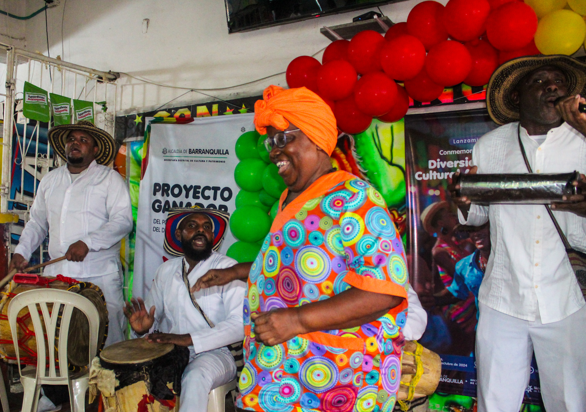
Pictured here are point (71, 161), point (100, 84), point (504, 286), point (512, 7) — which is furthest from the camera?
point (100, 84)

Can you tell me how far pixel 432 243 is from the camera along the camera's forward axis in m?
3.59

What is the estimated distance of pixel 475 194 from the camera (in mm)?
2000

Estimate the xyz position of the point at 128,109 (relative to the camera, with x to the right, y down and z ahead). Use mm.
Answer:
(-1942, -1143, 5570)

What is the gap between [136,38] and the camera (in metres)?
5.64

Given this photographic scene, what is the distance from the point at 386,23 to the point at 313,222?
2.73 m

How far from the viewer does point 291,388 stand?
1441 millimetres

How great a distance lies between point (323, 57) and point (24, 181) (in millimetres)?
4112

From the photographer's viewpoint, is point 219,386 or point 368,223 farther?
point 219,386

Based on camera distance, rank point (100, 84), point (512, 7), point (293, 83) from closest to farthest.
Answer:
point (512, 7) → point (293, 83) → point (100, 84)

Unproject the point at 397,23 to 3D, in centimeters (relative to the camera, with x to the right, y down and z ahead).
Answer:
(86, -151, 388)

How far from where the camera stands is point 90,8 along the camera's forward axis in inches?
242

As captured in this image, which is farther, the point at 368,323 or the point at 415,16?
the point at 415,16

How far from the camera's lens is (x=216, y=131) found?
15.0 ft

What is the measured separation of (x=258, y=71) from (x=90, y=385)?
322 centimetres

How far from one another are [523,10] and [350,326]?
226 centimetres

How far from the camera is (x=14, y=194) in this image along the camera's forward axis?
5.80 meters

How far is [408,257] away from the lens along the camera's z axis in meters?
3.69

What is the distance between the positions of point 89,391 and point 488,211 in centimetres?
238

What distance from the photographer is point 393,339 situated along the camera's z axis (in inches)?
58.4

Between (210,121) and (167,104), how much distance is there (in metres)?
0.95

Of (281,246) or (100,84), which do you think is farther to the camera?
(100,84)

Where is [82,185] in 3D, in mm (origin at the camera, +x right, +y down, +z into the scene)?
(-1882, -183, 4215)
